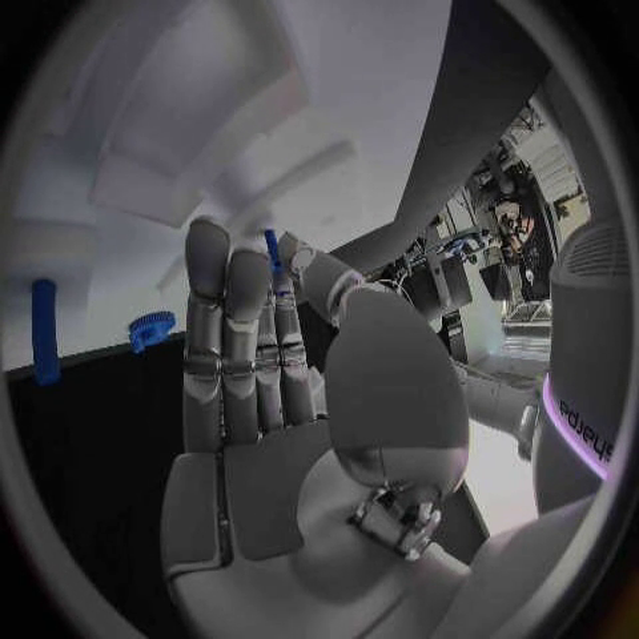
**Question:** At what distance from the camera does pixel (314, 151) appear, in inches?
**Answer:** 3.1 in

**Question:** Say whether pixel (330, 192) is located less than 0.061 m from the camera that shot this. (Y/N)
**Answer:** N

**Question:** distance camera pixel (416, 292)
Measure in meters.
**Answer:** 1.175 m

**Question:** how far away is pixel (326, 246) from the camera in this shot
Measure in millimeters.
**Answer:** 221 mm

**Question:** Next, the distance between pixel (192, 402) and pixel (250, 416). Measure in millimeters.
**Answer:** 29 mm

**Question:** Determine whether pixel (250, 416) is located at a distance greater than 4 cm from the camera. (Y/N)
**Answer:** Y

